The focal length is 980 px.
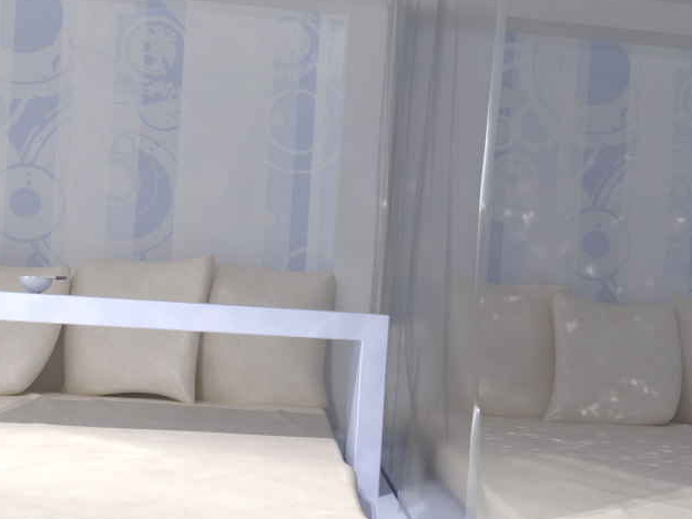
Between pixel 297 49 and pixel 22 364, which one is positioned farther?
pixel 297 49

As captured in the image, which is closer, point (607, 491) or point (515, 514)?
point (515, 514)

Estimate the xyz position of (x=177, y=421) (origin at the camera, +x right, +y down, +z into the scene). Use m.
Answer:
(-0.48, 0.47, 2.83)

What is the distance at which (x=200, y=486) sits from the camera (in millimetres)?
1900

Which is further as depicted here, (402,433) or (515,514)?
(402,433)

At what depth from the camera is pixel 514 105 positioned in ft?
12.8

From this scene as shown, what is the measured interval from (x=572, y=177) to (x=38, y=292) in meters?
2.18

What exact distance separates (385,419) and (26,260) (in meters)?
1.68

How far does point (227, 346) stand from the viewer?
344cm

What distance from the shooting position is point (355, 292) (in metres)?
3.64

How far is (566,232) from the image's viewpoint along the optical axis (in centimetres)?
390

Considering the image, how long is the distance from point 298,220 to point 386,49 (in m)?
0.75

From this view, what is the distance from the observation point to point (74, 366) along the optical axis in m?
3.42

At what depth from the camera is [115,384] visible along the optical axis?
3.37m

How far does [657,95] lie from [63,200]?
2.36m

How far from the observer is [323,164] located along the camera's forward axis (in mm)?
3849

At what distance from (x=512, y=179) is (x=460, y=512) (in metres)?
2.25

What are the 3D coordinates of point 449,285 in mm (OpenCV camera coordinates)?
(191, 48, 1804)

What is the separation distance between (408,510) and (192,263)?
1.69 metres

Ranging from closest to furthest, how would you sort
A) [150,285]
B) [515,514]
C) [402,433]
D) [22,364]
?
1. [515,514]
2. [402,433]
3. [22,364]
4. [150,285]

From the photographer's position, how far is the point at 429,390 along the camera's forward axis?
2.07 metres

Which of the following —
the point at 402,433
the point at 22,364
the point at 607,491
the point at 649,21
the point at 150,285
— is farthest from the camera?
the point at 649,21

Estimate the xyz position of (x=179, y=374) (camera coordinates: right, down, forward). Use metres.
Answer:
(-0.56, 0.39, 3.32)
